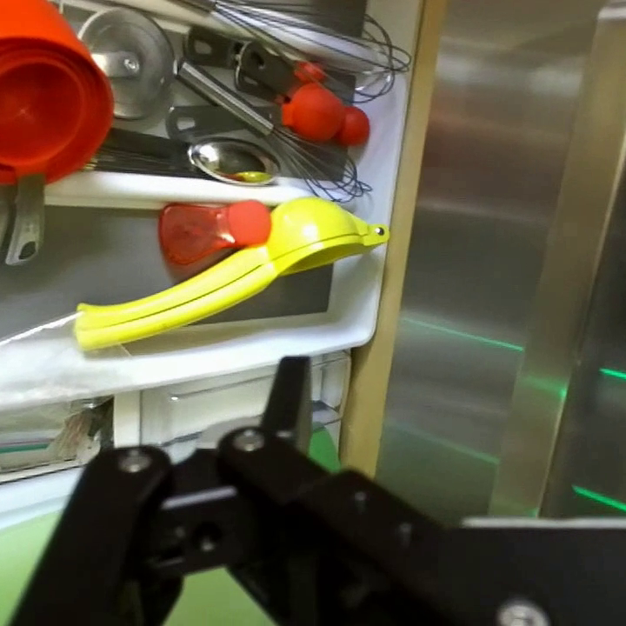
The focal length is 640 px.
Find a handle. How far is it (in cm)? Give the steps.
Position in the image: (194, 76)
Endpoints: (178, 66), (272, 131)
Size in pixels = sqrt((272 - 178)^2 + (131 - 66)^2) = 114 px
True size ≈ 7.9 cm
Distance = focal length * true size / size in pixels = 640 * 7.9 / 114 = 44.4 cm
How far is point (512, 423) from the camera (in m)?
0.231
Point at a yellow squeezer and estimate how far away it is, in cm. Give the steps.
Position in the image: (317, 236)
Endpoints: (75, 330), (354, 215)
Size in pixels = sqrt((354 - 75)^2 + (330 - 215)^2) = 302 px
True size ≈ 20.7 cm
Distance = focal length * true size / size in pixels = 640 * 20.7 / 302 = 43.9 cm
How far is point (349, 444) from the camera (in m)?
0.564
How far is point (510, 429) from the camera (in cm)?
23.2
